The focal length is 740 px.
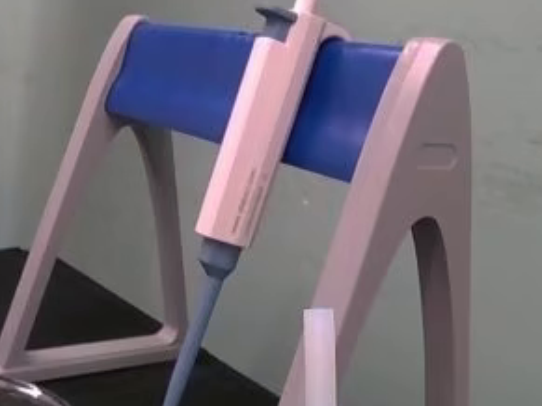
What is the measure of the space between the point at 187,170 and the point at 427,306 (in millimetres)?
779

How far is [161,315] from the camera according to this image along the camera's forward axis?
115.6cm

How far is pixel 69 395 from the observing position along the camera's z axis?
526mm

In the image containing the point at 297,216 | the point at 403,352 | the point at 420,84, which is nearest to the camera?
the point at 420,84

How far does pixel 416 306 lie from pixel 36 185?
3.156 ft

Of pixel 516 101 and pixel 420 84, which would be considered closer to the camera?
pixel 420 84

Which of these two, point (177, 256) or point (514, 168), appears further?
point (514, 168)

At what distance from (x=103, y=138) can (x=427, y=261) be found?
0.879 feet

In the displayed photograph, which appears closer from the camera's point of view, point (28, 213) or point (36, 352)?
point (36, 352)

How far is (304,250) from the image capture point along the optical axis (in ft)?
3.060

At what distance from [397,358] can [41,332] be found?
15.55 inches

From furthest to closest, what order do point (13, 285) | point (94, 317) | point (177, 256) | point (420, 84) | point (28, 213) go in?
1. point (28, 213)
2. point (13, 285)
3. point (94, 317)
4. point (177, 256)
5. point (420, 84)

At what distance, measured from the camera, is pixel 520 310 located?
71.3 centimetres

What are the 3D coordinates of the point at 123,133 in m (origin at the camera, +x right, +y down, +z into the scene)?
(-0.248, -0.119, 1.236)

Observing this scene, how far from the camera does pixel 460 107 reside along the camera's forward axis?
13.02 inches

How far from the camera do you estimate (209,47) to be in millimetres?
449

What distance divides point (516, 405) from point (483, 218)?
184mm

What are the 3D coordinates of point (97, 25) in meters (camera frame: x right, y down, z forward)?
(-0.309, -0.318, 1.298)

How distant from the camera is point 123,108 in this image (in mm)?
504

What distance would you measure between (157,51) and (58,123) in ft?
3.247

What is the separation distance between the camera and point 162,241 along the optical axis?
23.47 inches

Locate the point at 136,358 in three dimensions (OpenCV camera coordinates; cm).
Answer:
(-10.6, 12.2, 58.6)

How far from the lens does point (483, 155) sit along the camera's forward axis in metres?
0.737
